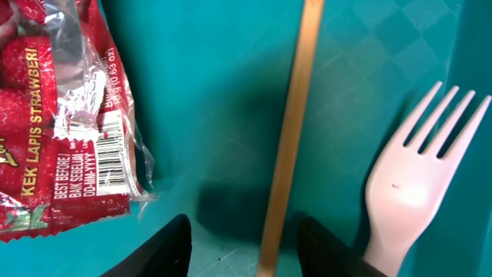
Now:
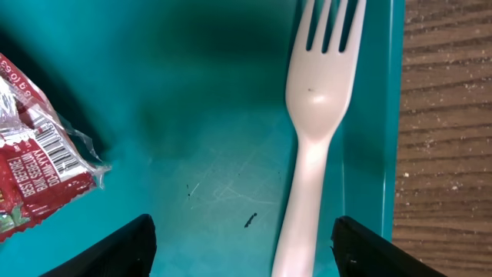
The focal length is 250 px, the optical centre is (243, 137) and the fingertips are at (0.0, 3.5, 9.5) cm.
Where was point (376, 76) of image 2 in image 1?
[477, 195]
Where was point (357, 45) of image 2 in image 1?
[459, 156]
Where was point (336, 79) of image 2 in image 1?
[426, 184]
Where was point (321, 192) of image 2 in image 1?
out of view
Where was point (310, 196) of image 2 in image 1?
out of view
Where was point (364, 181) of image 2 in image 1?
out of view
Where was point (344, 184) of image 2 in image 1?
out of view
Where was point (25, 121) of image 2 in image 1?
[98, 122]
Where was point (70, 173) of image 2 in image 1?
[109, 189]
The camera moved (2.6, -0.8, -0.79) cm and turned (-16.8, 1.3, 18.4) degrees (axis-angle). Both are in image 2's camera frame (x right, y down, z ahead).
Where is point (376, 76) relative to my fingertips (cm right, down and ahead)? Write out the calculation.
In image 1: (477, 195)
Lens distortion: small
With the camera's turn undone = (477, 195) rotated by (16.8, -1.3, -18.4) degrees = (466, 46)
Shift in x = 466 - 376 = 90 px
Pixels from centre = 466 - 243 = 223 px
Depth = (focal length × move right - pixels from centre × move ahead) / shift = (250 × 2.6 - 223 × (-0.79)) / 90 = (650 - (-176.17)) / 90 = 826.17 / 90 = 9.2 cm
Right of the camera = (x - centre x) × depth / focal length = (376 - 243) × 9.2 / 250 = 4.9 cm
Down from the camera = (y - centre y) × depth / focal length = (76 - 137) × 9.2 / 250 = -2.2 cm
Offset = (right, down, depth) - fingertips = (4.9, -2.2, 9.2) - (0.0, 3.5, 9.5) = (4.9, -5.7, -0.3) cm
Is that point where the fingertips would close? no
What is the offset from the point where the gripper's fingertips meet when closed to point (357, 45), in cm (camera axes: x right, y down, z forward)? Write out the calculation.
In image 1: (459, 156)
Lens distortion: small
With the camera's turn undone = (459, 156) rotated by (16.8, -1.3, -18.4) degrees = (445, 11)
Shift in x = 445 - 357 = 88 px
Pixels from centre = 445 - 243 = 202 px
Depth = (focal length × move right - pixels from centre × move ahead) / shift = (250 × 2.6 - 202 × (-0.79)) / 88 = (650 - (-159.58)) / 88 = 809.58 / 88 = 9.2 cm
Right of the camera = (x - centre x) × depth / focal length = (357 - 243) × 9.2 / 250 = 4.2 cm
Down from the camera = (y - centre y) × depth / focal length = (45 - 137) × 9.2 / 250 = -3.4 cm
Offset = (right, down, depth) - fingertips = (4.2, -3.4, 9.2) - (0.0, 3.5, 9.5) = (4.2, -6.9, -0.3) cm
Is that point where the fingertips would close? no
